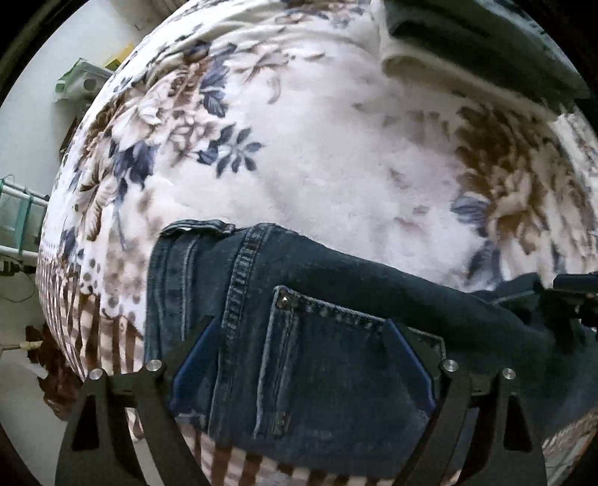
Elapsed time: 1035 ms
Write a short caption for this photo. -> Folded jeans on a floral bedspread
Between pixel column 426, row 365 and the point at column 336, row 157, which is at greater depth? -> The point at column 336, row 157
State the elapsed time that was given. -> The elapsed time given is 1035 ms.
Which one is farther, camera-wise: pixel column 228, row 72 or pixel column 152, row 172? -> Pixel column 152, row 172
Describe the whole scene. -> A folded pair of dark blue jeans lies on a pale cover printed with brown and blue flowers, with a brown and white checked part along its edge. Black gripper fingers reach in from the bottom, and a stack of folded cloth sits at the upper right. Part of a pale wall and some other items show at the left.
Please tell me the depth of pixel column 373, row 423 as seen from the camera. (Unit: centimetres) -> 11.1 cm
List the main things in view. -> Jeans, patterned fabric, folded cloth stack, gripper fingers
